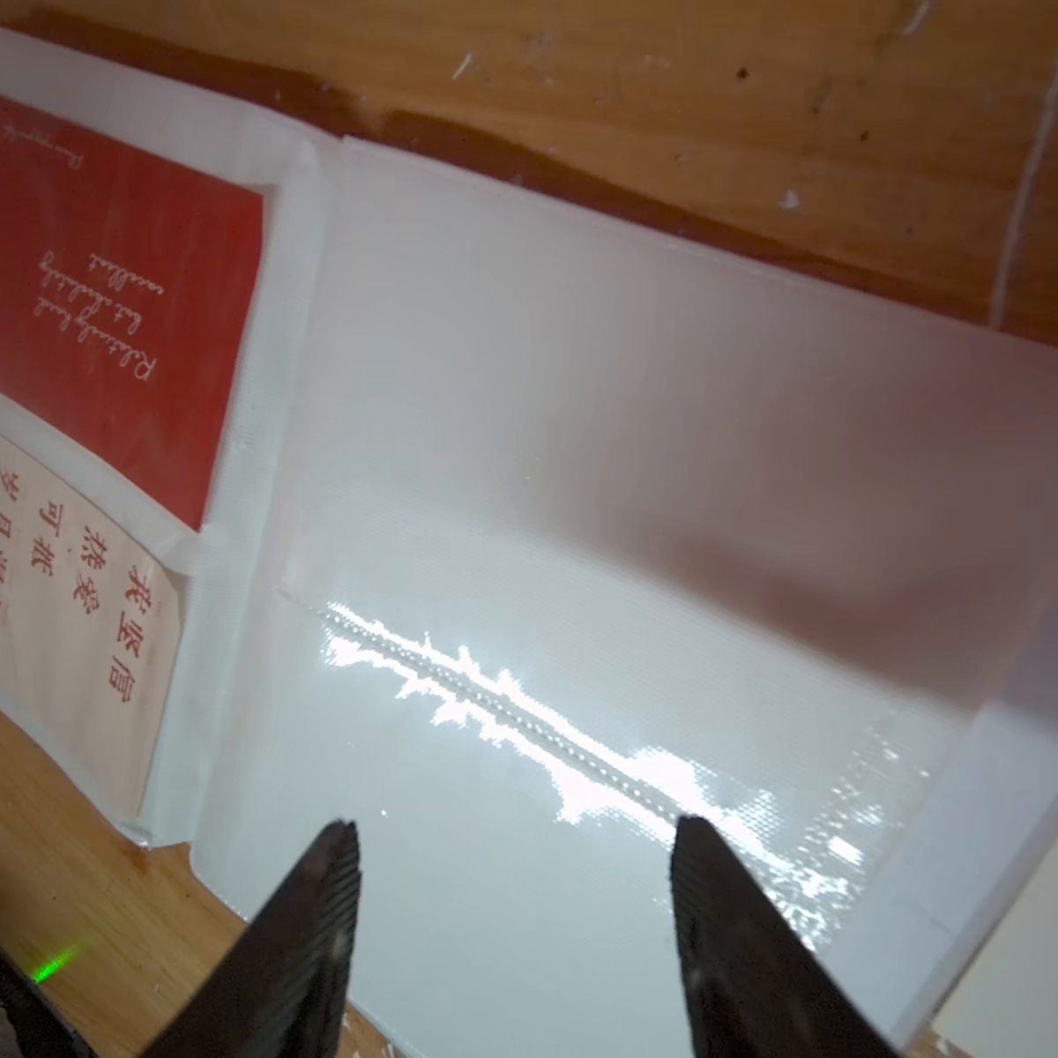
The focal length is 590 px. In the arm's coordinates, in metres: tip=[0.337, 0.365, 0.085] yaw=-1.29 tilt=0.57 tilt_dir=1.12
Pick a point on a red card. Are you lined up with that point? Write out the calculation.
Red card: at (115, 266)
Spot straight below the gripper: (625, 713)
Gap right in the picture ≈ -0.164 m
Gap up in the picture ≈ 0.115 m
Picture right, in the arm's axes = (cos(yaw), sin(yaw)) = (cos(-1.29), sin(-1.29)) = (0.277, -0.961)
Picture up, in the arm's axes = (-sin(yaw), cos(yaw)) = (0.961, 0.277)
Move = gap right × picture right + gap up × picture up = -0.164 × (0.277, -0.961) + 0.115 × (0.961, 0.277) = (0.065, 0.189) m
New position = tip + move = (0.337, 0.365) + (0.065, 0.189) = (0.402, 0.554) m
Length of the move = √(0.065² + 0.189²) = 0.200 m
Lined up (within 0.02 m)? 0.200 ≥ 0.02, so no
